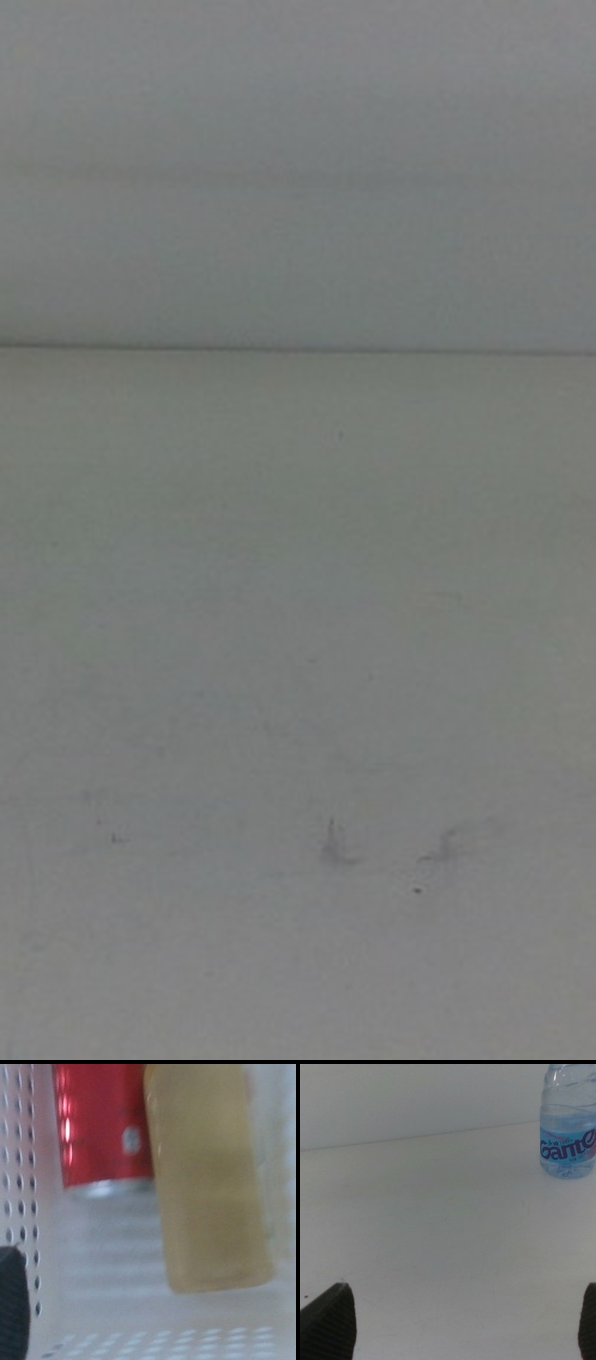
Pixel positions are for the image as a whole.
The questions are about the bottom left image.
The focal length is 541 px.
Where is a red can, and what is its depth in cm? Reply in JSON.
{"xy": [95, 1071], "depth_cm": 28.7}
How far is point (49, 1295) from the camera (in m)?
0.328
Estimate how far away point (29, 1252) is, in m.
0.316
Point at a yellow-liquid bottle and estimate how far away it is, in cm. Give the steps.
Pixel: (207, 1168)
Endpoints: (149, 1137), (250, 1124)
Apparent size = √((250 − 149)² + (1137 − 1124)²) = 102 px
Physical size ≈ 5.3 cm
Distance from the camera = focal length × physical size ÷ apparent size = 541 × 5.3 ÷ 102 = 28.1 cm
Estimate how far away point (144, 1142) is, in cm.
28.9
